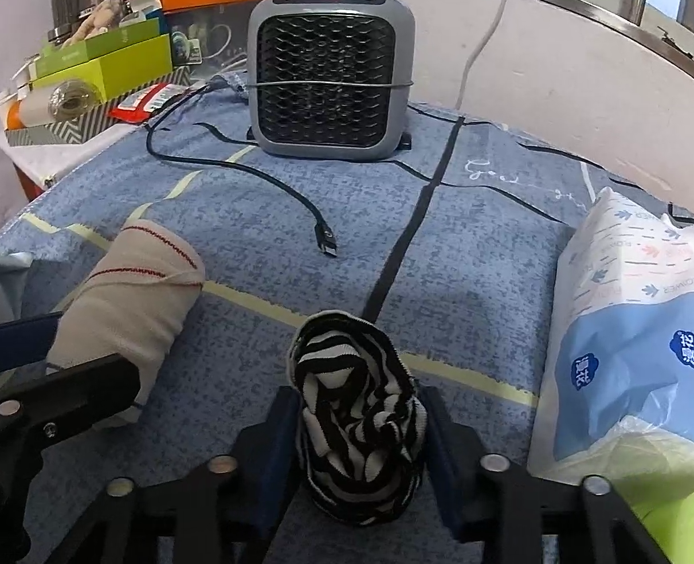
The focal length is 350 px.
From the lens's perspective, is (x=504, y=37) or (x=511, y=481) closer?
(x=511, y=481)

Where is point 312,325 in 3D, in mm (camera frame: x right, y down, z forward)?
(-12, 15, 121)

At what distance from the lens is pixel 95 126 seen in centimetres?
33.3

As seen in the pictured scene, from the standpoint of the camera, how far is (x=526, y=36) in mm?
361

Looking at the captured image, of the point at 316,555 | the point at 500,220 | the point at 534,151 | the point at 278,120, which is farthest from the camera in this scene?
the point at 534,151

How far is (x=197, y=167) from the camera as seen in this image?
0.778 feet

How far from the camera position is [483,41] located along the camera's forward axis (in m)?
0.401

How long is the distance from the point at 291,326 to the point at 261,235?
64 mm

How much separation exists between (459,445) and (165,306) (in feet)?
0.345

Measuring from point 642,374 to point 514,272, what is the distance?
4.36 inches

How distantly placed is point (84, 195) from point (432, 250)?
10.06 inches

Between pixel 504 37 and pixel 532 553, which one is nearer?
pixel 532 553

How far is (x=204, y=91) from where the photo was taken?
1.111ft

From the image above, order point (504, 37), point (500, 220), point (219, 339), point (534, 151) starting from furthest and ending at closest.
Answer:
point (504, 37)
point (534, 151)
point (500, 220)
point (219, 339)

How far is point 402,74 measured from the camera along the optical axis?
0.684 feet

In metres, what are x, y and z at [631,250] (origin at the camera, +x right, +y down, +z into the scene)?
(0.114, -0.015, 0.108)

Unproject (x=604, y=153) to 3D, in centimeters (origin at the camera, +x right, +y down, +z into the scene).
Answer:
(37.5, -19.7, 39.3)

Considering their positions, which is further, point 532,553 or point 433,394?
point 433,394

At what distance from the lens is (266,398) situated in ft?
0.408

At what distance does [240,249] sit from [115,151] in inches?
8.16

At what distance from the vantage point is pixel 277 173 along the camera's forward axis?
0.764 ft

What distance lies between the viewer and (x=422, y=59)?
1.536 feet

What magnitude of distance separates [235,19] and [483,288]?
1.942 feet
